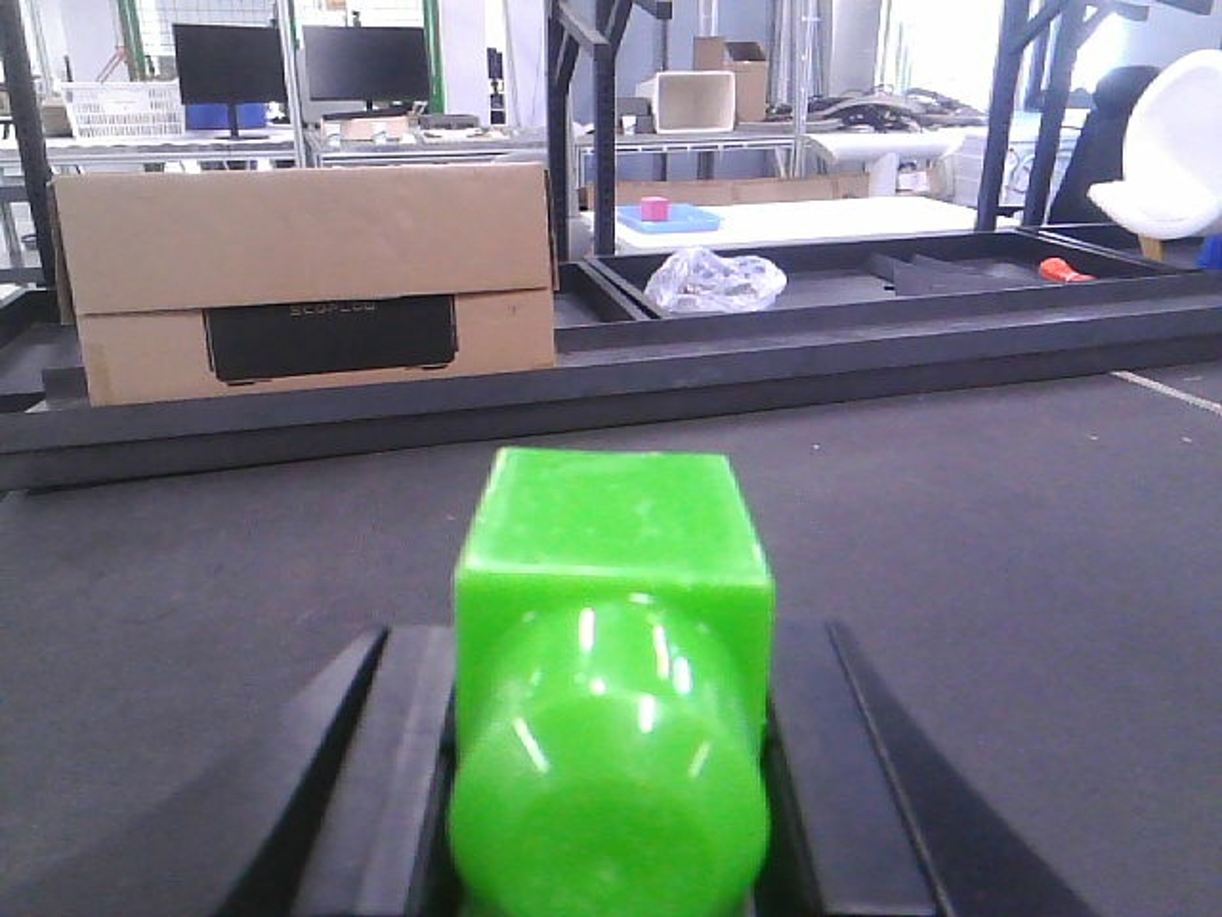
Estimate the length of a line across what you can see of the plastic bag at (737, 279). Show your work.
Real span ≈ 24.9 cm
Opposite edges: (650, 279), (785, 279)
Apparent span = 785 − 650 = 135 px
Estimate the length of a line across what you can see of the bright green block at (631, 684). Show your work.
Real span ≈ 2.9 cm
Opposite edges: (457, 681), (766, 687)
Apparent span = √((766 − 457)² + (687 − 681)²) = 309 px
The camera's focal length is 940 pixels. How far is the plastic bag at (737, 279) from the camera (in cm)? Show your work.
Distance = focal length × real span ÷ apparent span = 940 × 24.9 ÷ 135 = 173.4 cm
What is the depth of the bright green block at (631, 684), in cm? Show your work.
Distance = focal length × real span ÷ apparent span = 940 × 2.9 ÷ 309 = 8.8 cm
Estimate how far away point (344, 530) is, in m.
0.802
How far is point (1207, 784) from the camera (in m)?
0.527
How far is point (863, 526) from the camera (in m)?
0.813
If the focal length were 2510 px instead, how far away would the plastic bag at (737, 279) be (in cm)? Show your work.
Distance = focal length × real span ÷ apparent span = 2510 × 24.9 ÷ 135 = 463.0 cm
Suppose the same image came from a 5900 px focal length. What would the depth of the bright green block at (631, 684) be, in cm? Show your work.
Distance = focal length × real span ÷ apparent span = 5900 × 2.9 ÷ 309 = 55.4 cm
